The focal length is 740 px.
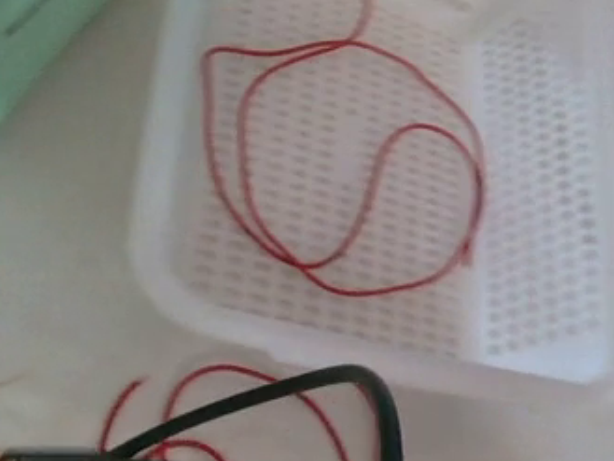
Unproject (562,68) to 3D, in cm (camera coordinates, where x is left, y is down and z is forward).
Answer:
(-16.8, -10.6, 47.9)

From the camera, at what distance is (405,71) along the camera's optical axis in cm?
51.9

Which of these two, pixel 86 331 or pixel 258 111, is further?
pixel 258 111

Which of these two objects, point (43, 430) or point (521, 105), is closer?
point (43, 430)

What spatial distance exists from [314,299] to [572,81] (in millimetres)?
219

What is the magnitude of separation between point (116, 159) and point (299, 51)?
0.145m

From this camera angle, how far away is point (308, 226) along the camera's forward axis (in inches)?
17.24

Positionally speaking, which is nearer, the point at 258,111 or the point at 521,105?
the point at 258,111

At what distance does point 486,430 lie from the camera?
1.441 feet

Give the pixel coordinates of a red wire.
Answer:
[340, 142]

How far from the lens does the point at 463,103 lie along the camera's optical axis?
53.1 centimetres

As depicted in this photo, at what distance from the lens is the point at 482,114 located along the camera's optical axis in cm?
52.6

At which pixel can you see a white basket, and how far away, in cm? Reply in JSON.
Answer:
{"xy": [379, 351], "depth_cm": 31.1}

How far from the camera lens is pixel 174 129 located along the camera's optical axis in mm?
317

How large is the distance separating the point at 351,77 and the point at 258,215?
0.129m

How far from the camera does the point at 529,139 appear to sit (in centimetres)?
48.2

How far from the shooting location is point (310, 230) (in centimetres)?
43.7

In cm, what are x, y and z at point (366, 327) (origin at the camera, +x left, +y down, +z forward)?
(-3.5, 5.7, 42.7)

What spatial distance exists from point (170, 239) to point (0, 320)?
0.115 metres
